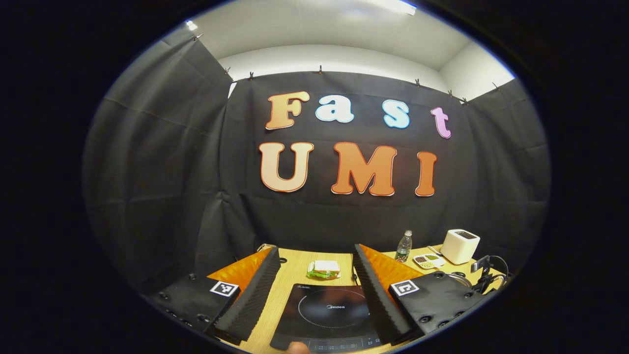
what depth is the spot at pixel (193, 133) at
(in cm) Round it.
60 centimetres
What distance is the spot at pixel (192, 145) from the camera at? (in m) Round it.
0.59 metres
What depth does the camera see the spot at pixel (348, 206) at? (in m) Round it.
0.81 metres
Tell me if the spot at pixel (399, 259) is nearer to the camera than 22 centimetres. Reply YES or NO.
NO
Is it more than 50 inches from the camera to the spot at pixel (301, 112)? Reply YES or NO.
NO
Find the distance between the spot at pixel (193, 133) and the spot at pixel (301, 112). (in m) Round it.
0.65 metres
